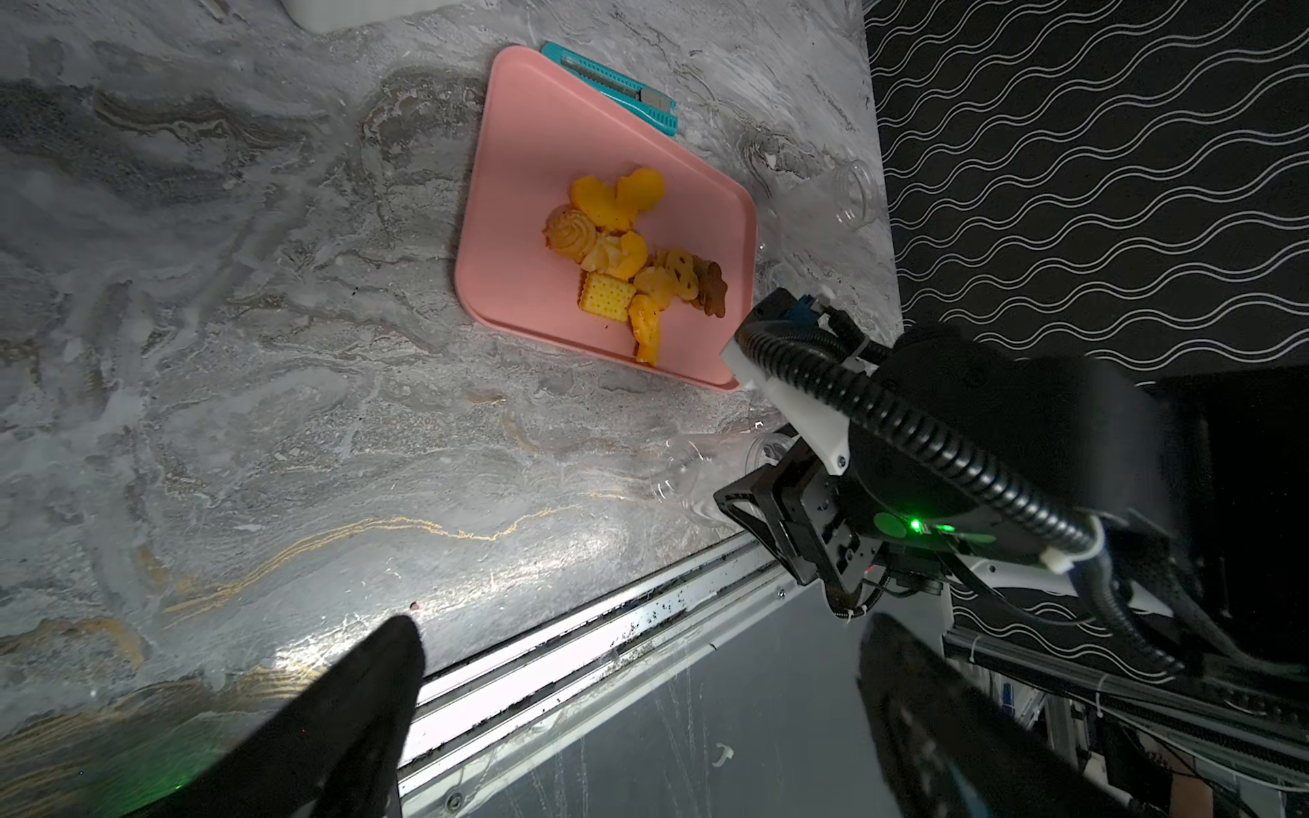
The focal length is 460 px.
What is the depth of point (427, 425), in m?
0.313
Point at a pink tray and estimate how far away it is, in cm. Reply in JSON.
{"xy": [523, 178], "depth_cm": 36.5}
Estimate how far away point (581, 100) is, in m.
0.401
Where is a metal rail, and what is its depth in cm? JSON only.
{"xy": [566, 638], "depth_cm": 36.2}
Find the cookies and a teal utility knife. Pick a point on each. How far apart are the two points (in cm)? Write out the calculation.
Cookies: pixel (615, 261), depth ≈ 38.2 cm
Teal utility knife: pixel (615, 86), depth ≈ 41.8 cm
Gap in the image plane ≈ 15.9 cm
Depth gap = 41.8 - 38.2 = 3.6 cm
Straight-line distance = √(gap in the image plane² + depth gap²) = √(15.9² + 3.6²) = 16.3 cm
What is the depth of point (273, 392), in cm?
26.6
